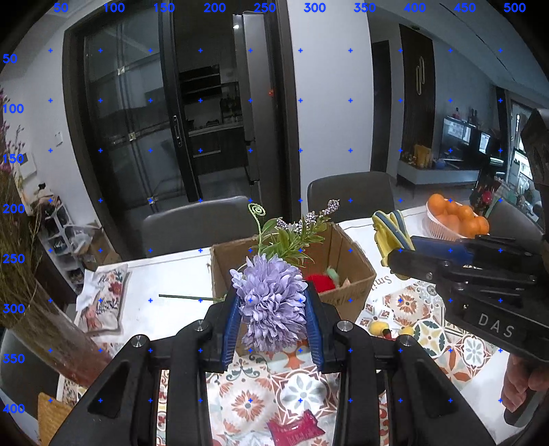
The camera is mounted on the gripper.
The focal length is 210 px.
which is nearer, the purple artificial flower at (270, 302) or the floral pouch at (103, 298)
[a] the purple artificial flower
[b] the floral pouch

a

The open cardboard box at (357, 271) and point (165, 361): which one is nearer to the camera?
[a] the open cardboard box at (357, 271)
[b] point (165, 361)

b

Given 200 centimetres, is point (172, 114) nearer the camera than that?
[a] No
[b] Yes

b

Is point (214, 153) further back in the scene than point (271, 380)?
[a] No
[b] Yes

b

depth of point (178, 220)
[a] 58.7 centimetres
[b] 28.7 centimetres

a

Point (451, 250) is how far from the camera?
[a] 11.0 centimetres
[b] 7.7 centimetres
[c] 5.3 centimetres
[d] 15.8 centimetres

a

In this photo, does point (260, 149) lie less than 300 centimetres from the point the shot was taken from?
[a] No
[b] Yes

b

